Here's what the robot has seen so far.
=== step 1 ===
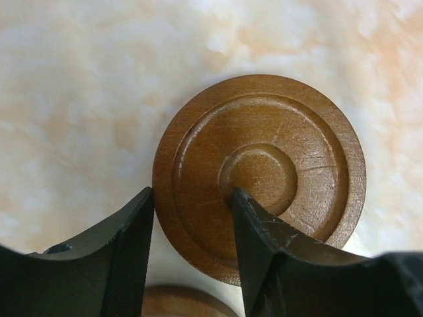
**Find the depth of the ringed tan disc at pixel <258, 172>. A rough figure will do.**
150 millimeters

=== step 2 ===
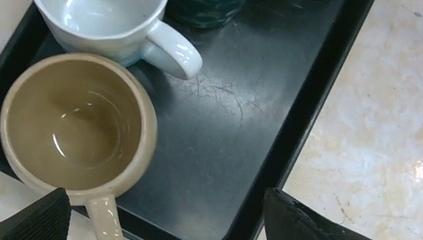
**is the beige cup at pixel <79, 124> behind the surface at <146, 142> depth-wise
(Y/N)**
Y

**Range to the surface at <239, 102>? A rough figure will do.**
338 millimeters

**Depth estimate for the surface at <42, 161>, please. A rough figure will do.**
254 millimeters

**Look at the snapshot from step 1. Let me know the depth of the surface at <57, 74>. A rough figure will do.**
146 millimeters

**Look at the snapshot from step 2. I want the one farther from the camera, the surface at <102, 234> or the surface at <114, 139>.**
the surface at <114, 139>

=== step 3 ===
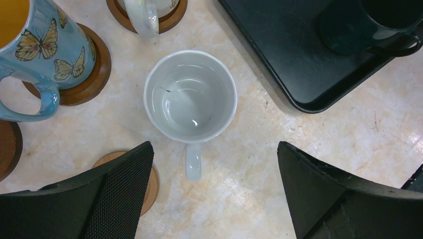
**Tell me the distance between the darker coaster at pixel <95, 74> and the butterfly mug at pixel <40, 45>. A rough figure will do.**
94 millimeters

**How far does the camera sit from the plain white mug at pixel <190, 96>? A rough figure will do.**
292 millimeters

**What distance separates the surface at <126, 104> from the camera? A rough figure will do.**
287 millimeters

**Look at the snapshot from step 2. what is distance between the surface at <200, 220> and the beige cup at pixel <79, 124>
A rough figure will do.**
126 millimeters

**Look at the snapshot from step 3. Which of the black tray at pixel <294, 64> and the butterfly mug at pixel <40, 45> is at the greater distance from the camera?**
the black tray

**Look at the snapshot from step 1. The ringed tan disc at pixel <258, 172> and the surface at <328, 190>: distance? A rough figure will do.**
36 millimeters

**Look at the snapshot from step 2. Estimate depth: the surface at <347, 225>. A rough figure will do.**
347 millimeters

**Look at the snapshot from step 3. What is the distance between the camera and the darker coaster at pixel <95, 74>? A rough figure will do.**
275 millimeters

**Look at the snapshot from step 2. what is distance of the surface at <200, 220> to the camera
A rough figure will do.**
316 millimeters

